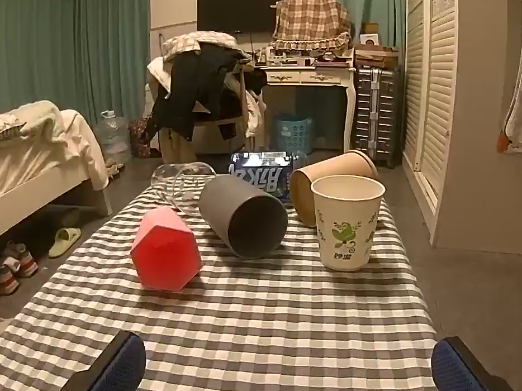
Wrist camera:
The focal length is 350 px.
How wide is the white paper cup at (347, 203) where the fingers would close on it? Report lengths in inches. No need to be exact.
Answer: My estimate is 2 in.
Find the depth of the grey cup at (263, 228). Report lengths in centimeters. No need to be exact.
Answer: That's 37 cm.
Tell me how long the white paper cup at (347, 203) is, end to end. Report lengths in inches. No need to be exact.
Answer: It's about 4 in long.
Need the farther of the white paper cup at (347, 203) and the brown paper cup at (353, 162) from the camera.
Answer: The brown paper cup is further.
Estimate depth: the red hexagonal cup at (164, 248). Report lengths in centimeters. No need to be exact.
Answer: It's roughly 29 cm from the lens.
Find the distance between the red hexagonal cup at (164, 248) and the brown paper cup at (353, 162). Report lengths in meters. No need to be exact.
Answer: Roughly 0.25 m in a straight line.
